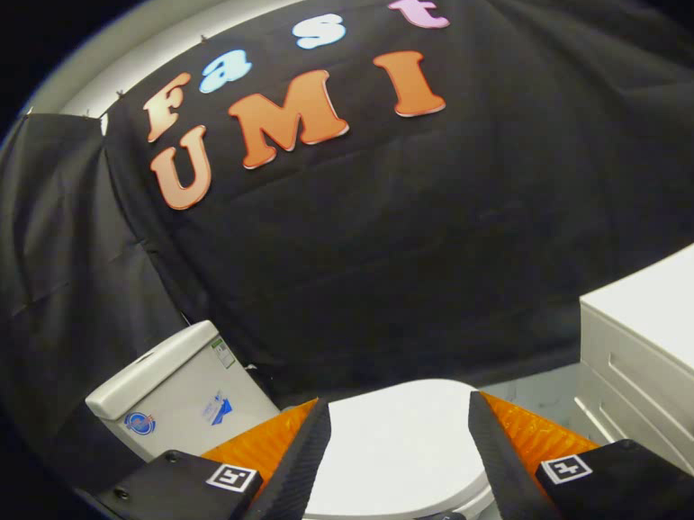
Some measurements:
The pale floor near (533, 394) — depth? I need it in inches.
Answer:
33.0
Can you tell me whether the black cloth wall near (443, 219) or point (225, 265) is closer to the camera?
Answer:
black cloth wall near (443, 219)
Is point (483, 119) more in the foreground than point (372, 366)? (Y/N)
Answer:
Y
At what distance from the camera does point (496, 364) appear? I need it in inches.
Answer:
41.4
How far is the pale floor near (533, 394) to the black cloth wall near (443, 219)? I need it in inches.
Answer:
32.9
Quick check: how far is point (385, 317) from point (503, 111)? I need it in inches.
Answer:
38.5
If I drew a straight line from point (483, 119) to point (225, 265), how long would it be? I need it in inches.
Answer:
45.3
